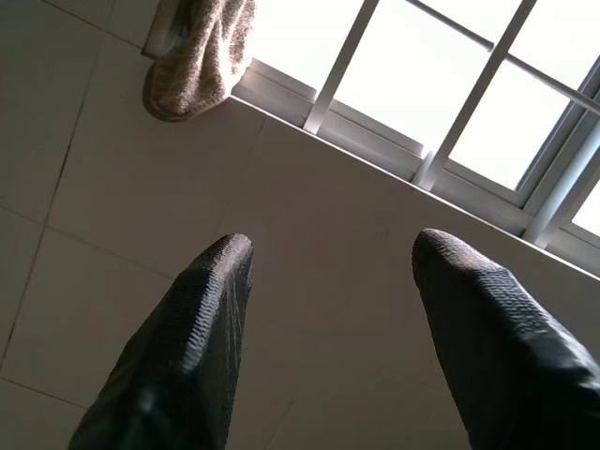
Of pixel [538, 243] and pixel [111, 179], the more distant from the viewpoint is pixel [538, 243].
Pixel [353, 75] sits 19.6 inches from the camera.
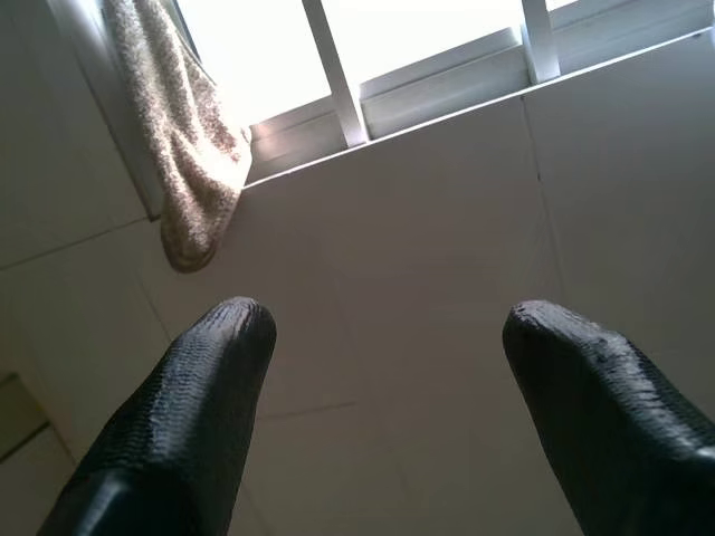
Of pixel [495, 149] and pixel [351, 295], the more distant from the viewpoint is pixel [351, 295].
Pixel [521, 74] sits 15.7 inches from the camera.
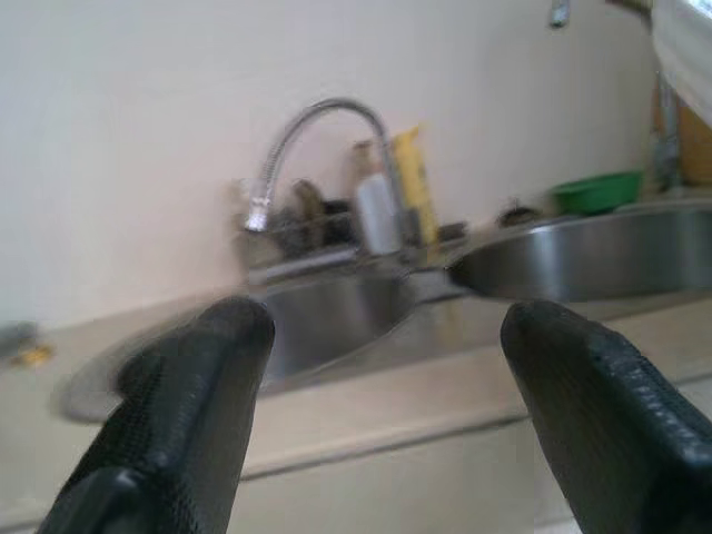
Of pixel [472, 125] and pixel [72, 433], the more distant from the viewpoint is pixel [472, 125].
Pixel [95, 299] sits 32.0 inches from the camera.
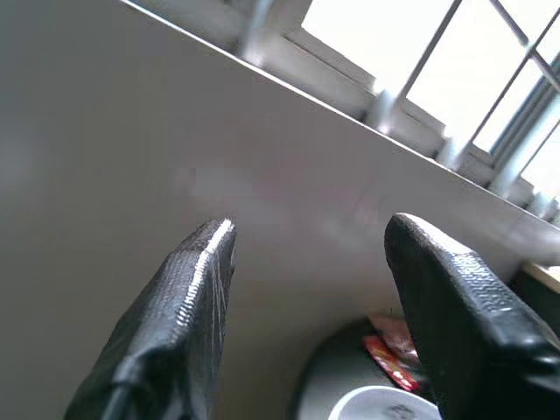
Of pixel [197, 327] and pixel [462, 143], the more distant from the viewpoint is pixel [462, 143].
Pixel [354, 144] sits 13.0 inches from the camera.
